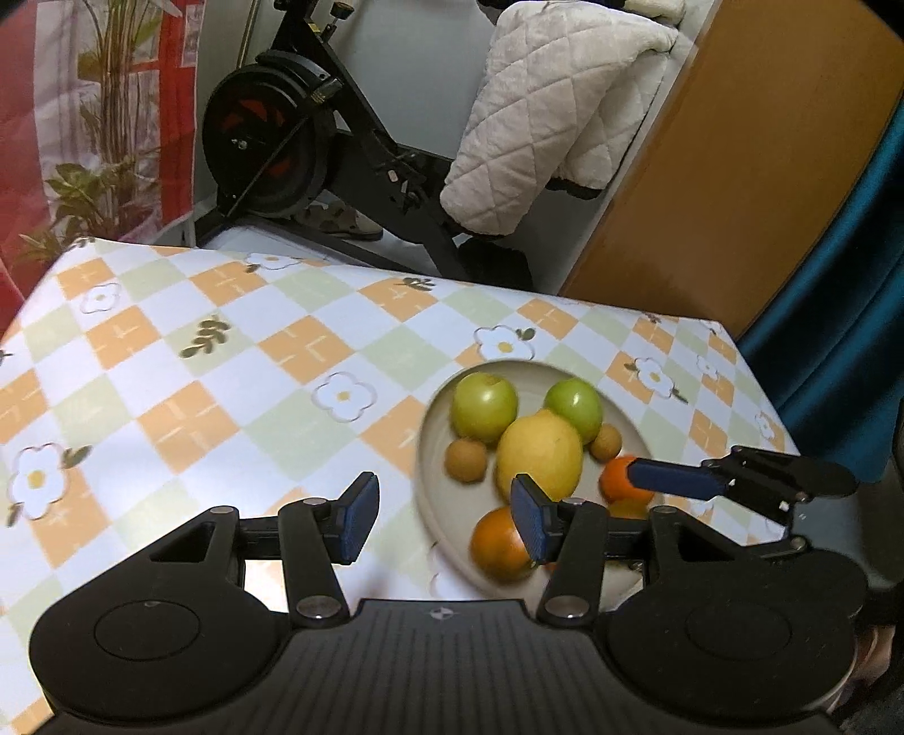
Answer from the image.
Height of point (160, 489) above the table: 0.000m
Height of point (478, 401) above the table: 0.043m
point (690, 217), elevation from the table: 0.121m
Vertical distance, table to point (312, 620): 0.176m
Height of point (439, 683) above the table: 0.190m
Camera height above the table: 0.245m
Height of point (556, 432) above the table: 0.064m
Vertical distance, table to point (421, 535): 0.000m
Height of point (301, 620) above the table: 0.176m
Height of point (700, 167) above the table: 0.198m
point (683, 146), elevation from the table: 0.211m
